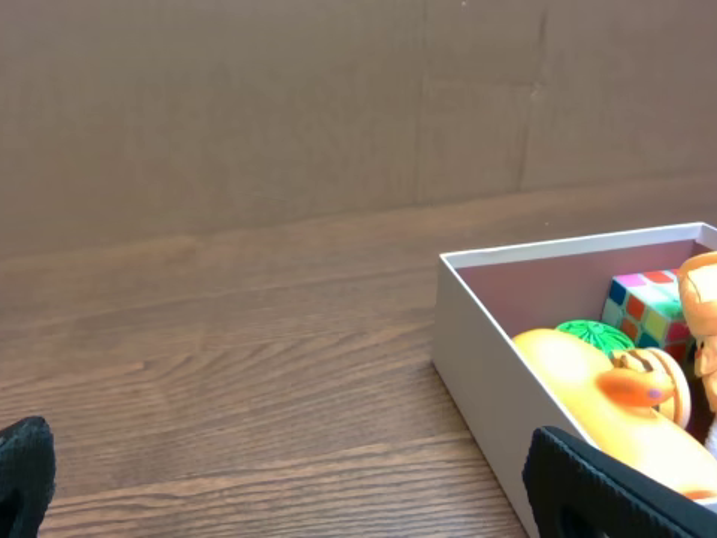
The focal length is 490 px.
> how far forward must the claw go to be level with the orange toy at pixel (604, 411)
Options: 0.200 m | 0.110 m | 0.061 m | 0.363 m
0.110 m
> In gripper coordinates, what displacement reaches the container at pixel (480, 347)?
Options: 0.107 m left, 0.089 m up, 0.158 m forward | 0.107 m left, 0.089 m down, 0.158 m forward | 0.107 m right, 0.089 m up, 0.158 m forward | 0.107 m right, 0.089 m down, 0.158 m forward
0.107 m right, 0.089 m down, 0.158 m forward
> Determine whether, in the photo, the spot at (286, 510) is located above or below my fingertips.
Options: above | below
below
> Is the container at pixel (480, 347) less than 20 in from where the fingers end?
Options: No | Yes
Yes
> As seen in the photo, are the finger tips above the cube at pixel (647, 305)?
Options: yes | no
no
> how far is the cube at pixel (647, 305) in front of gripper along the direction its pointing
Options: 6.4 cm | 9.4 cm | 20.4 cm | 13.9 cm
20.4 cm
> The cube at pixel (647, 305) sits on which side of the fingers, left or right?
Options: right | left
right
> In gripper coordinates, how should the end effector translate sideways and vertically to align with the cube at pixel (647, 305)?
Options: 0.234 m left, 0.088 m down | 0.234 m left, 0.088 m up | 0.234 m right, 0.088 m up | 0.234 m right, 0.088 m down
0.234 m right, 0.088 m down
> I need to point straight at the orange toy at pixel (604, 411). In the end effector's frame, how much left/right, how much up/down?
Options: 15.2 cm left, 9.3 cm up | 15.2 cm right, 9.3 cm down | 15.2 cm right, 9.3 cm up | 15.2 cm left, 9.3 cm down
15.2 cm right, 9.3 cm down
